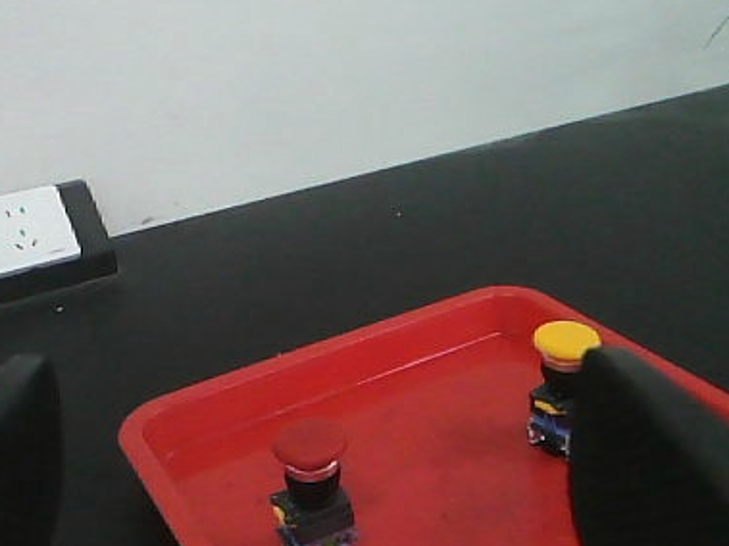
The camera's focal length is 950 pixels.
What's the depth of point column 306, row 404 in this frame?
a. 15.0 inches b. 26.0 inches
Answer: b. 26.0 inches
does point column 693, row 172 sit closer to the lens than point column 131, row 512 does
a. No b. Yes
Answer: a. No
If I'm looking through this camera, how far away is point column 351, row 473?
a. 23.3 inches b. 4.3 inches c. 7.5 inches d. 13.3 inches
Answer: a. 23.3 inches
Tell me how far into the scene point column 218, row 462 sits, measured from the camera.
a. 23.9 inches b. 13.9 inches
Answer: a. 23.9 inches
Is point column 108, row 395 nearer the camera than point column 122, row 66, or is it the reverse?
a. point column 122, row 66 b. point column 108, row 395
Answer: b. point column 108, row 395
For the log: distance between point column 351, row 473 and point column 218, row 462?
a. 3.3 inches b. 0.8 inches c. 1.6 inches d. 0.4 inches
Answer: a. 3.3 inches
